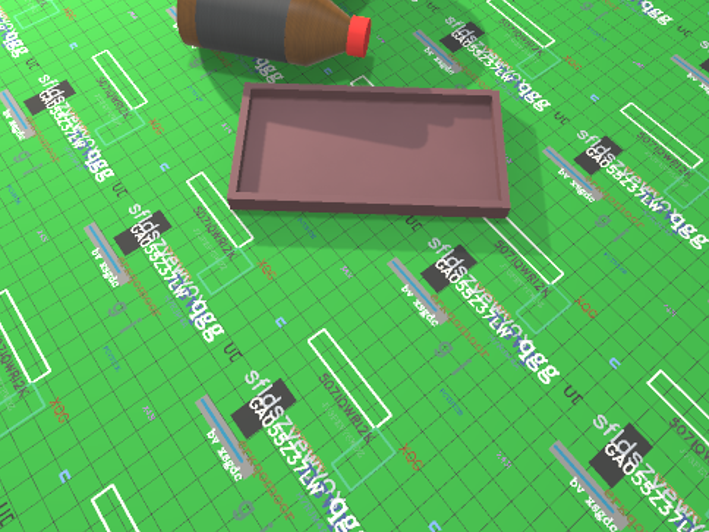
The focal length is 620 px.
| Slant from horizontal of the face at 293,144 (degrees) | 0 |
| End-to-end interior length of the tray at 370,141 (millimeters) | 184 |
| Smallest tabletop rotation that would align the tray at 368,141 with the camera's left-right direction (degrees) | 2 |
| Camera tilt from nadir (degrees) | 24 |
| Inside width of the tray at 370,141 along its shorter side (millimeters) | 92 |
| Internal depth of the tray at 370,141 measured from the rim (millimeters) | 10 |
